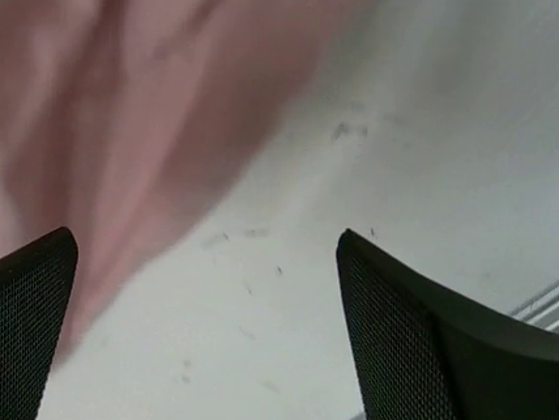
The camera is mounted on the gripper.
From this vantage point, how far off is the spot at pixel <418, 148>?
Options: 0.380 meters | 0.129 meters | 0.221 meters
0.221 meters
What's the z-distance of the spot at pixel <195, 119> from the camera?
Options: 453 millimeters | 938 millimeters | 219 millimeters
219 millimeters
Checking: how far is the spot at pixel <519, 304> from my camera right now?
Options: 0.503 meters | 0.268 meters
0.268 meters
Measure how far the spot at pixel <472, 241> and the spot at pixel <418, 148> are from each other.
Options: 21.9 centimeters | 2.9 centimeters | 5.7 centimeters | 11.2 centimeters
5.7 centimeters
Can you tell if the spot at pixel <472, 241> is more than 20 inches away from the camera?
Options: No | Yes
No
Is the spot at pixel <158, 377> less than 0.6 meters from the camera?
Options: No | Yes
Yes
